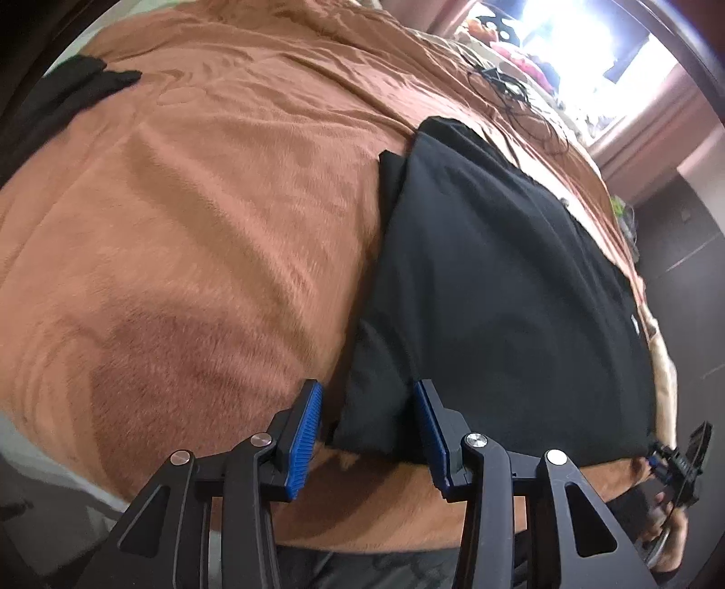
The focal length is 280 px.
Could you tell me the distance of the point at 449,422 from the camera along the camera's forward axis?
0.089 m

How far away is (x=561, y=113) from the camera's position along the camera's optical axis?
1038mm

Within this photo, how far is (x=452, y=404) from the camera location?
13.2cm

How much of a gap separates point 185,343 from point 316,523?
0.321 feet

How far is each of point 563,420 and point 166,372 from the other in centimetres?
23.3

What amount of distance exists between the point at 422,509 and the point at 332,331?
105 mm

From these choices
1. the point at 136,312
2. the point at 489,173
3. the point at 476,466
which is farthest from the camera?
the point at 489,173

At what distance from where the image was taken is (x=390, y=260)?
150mm

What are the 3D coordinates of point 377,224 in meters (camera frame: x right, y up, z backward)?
(0.008, 0.062, -0.182)

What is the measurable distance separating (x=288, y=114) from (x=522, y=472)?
11.87 inches

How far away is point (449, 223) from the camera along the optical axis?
7.00 inches

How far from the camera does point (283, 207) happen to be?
15.8cm

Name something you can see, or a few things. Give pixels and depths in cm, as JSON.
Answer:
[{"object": "black garment", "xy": [499, 294], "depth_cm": 16.9}]

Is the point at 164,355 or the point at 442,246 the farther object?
the point at 442,246

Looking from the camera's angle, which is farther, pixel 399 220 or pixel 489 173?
pixel 489 173

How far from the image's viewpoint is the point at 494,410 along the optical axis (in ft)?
0.453

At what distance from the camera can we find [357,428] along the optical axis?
0.110m

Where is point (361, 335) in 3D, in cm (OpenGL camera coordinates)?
(-0.2, -0.9, -13.1)
